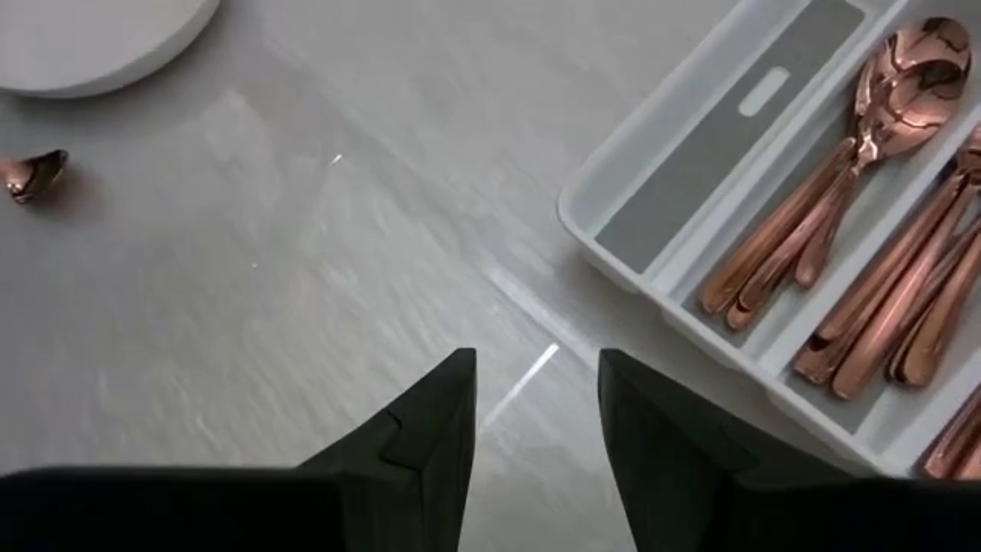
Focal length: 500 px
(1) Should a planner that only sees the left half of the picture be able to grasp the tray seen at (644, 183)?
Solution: No.
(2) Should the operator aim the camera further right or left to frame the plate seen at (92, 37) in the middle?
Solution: Left.
